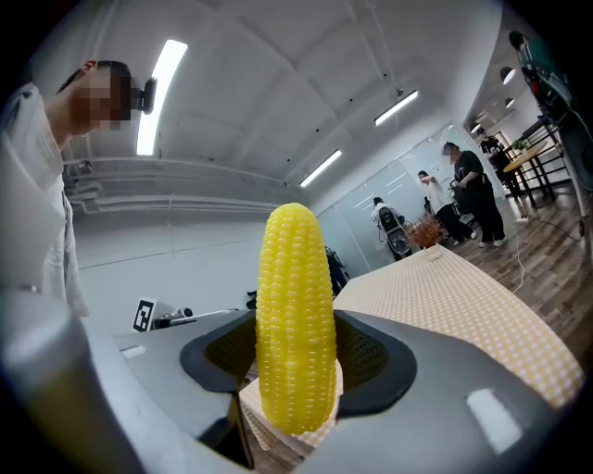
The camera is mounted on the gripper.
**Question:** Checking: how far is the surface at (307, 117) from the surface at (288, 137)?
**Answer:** 0.613 m

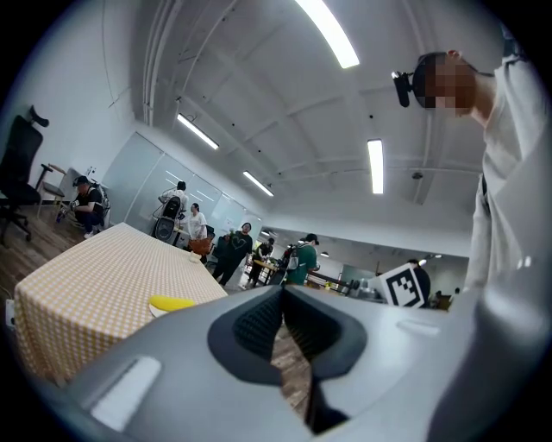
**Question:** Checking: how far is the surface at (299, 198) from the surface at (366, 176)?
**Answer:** 2.487 m

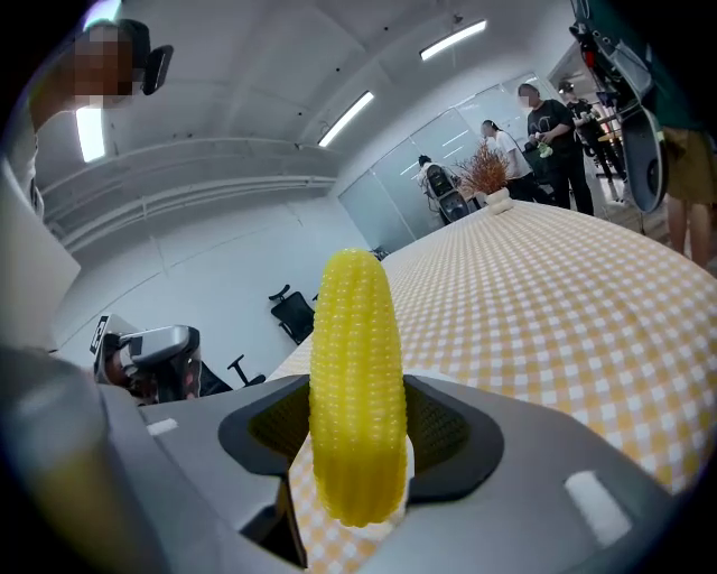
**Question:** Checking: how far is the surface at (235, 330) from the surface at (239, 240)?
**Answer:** 1.320 m

